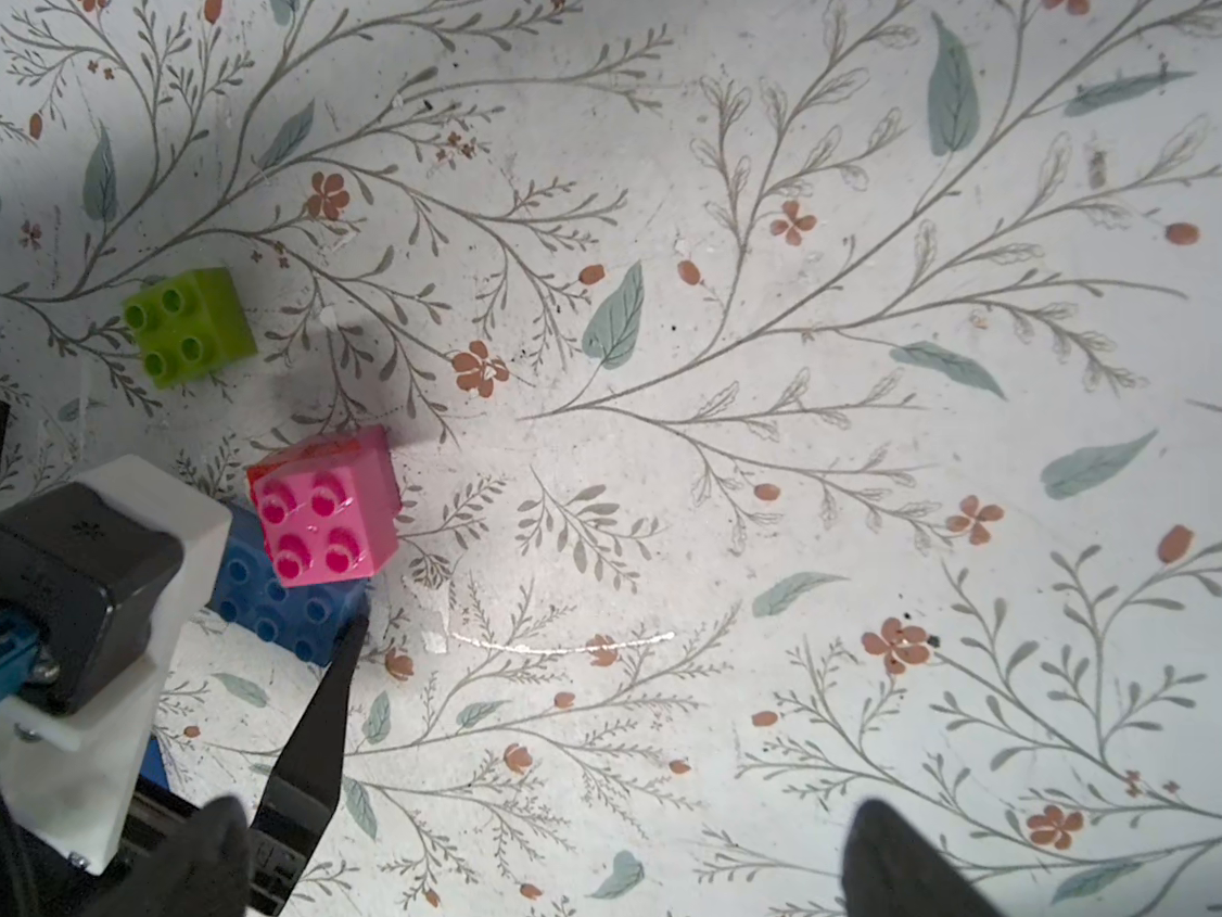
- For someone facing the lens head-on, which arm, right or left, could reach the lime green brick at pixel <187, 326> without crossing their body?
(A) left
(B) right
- B
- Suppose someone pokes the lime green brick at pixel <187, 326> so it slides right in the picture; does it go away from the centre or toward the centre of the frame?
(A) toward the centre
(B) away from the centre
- A
